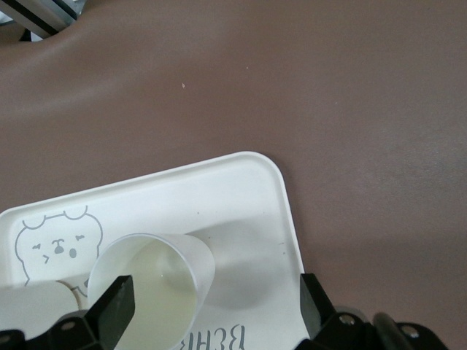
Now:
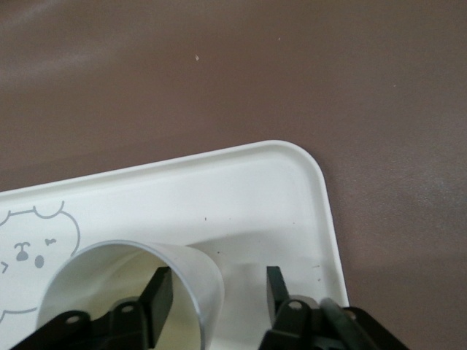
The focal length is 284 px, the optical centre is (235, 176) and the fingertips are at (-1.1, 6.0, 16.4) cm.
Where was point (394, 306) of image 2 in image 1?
[337, 269]
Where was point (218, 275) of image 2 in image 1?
[209, 254]
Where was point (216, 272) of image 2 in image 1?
[208, 252]
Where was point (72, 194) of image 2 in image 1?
[93, 200]
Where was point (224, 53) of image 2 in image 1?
[205, 81]
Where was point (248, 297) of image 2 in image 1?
[233, 268]
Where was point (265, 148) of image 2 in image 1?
[239, 157]
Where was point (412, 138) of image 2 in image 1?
[349, 143]
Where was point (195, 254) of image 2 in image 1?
[192, 240]
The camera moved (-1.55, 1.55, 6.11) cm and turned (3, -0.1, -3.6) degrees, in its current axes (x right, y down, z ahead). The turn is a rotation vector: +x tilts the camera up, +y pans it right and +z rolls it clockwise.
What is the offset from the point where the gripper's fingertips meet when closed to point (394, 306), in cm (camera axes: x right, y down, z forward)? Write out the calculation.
Match in image 1: (337, 269)
Lens distortion: small
Without the rotation = (337, 269) rotated by (-3, 0.1, 3.6) degrees = (333, 292)
Parallax in x = 333 - 394 = -61 px
Pixels from centre = 333 - 235 = 98 px
Depth = (focal length * move right - pixels from centre * move ahead) / parallax = (284 * (-1.55) - 98 * 6.11) / (-61) = (-440.2 - 598.78) / (-61) = -1038.98 / (-61) = 17.0 cm
Right of the camera ≈ 9.7 cm
Down from the camera ≈ 7.9 cm
Offset = (right, down, depth) - fingertips = (9.7, 7.9, 17.0) - (-1.1, 6.0, 16.4) = (10.8, 1.9, 0.6) cm
Between the fingers? no
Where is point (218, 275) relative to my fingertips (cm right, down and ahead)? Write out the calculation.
Match in image 1: (209, 254)
Lens distortion: small
Without the rotation = (209, 254) rotated by (-3, 0.1, 3.6) degrees = (204, 268)
Parallax in x = 204 - 218 = -14 px
Pixels from centre = 204 - 235 = -31 px
Depth = (focal length * move right - pixels from centre * move ahead) / parallax = (284 * (-1.55) - (-31) * 6.11) / (-14) = (-440.2 - (-189.41)) / (-14) = -250.79 / (-14) = 17.9 cm
Right of the camera = (x - centre x) * depth / focal length = (218 - 235) * 17.9 / 284 = -1.1 cm
Down from the camera = (y - centre y) * depth / focal length = (275 - 176) * 17.9 / 284 = 6.2 cm
Offset = (right, down, depth) - fingertips = (-1.1, 6.2, 17.9) - (-1.1, 6.0, 16.4) = (0.0, 0.2, 1.5) cm
Between the fingers? maybe
